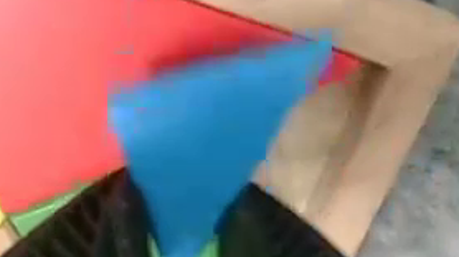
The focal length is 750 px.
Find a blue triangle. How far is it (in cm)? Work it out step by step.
Position in the image: (208, 130)
Edges: (125, 87), (255, 169)
Span in pixels = sqrt((255 - 125)**2 + (169 - 87)**2) = 154 px
Actual span ~ 2.4 cm
Depth = focal length * actual span / span in pixels = 750 * 2.4 / 154 = 11.7 cm
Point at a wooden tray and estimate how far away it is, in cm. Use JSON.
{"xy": [411, 40], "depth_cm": 11.9}
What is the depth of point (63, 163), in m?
0.13
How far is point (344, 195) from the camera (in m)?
0.13
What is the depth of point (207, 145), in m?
0.11
